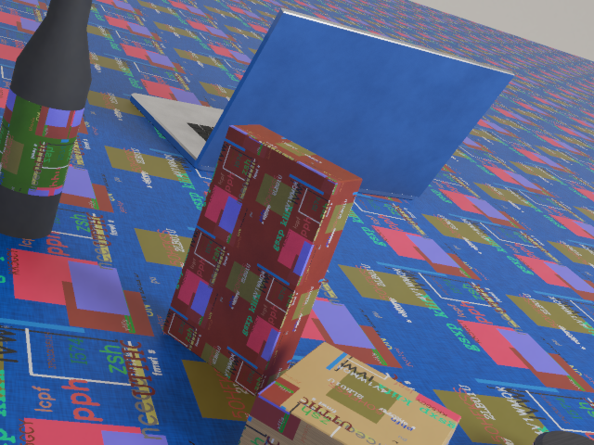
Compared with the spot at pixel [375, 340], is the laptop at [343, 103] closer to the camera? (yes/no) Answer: No
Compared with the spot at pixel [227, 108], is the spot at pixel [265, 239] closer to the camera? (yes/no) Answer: Yes
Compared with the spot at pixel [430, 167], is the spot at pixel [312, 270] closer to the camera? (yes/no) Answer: Yes
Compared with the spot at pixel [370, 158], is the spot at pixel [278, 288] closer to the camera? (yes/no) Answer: Yes
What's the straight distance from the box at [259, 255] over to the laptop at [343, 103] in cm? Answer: 47.1 cm
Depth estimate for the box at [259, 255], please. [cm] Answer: 59.4 cm
